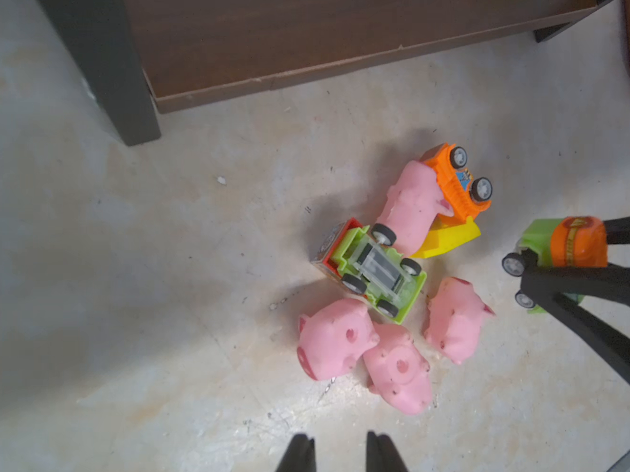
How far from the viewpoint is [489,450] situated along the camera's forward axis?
214mm

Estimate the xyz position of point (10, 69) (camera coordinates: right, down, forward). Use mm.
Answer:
(-115, -59, 130)

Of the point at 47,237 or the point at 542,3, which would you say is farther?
the point at 542,3

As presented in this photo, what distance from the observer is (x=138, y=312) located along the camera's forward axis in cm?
14.1

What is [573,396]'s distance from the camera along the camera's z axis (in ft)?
0.82

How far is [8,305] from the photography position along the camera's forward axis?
0.413 feet

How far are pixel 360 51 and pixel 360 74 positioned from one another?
4.7cm

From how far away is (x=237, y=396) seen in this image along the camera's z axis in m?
0.15

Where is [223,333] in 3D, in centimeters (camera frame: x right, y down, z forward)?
(-4.4, 4.5, 15.4)

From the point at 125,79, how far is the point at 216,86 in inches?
1.22

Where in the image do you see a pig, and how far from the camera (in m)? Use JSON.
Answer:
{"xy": [409, 204], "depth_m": 0.159}

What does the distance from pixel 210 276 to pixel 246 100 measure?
82 mm

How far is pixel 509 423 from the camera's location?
22.2cm

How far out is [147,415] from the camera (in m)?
0.14

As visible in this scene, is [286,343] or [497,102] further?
[497,102]

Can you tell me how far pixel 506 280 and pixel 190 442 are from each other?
0.22m

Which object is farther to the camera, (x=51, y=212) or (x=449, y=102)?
(x=449, y=102)

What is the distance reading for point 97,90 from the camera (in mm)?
96
